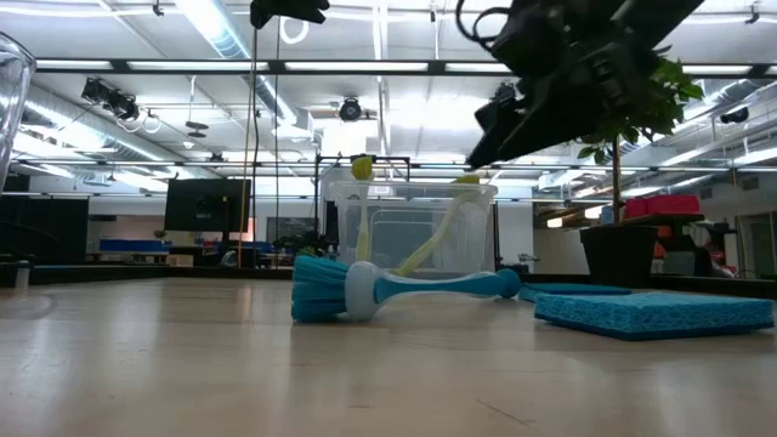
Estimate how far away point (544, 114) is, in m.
0.33
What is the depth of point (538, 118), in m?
0.33
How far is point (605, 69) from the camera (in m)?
0.31
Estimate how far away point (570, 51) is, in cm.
35.4
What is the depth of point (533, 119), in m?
0.33
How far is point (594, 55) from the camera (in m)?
0.29
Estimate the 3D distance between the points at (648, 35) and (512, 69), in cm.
14.8
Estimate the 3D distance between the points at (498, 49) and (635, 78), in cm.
12.8
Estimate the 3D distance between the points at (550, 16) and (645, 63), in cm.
14.1
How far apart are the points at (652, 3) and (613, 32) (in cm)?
4.1
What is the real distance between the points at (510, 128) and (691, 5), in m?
0.20
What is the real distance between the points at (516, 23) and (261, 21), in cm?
36.8
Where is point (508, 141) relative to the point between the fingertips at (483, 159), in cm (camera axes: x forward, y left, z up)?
-2.6, -1.4, 1.1
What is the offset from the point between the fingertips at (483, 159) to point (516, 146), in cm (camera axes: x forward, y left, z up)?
-2.4, -2.2, 0.8
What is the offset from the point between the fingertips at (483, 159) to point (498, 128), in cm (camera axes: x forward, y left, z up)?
3.8, -2.4, 3.7
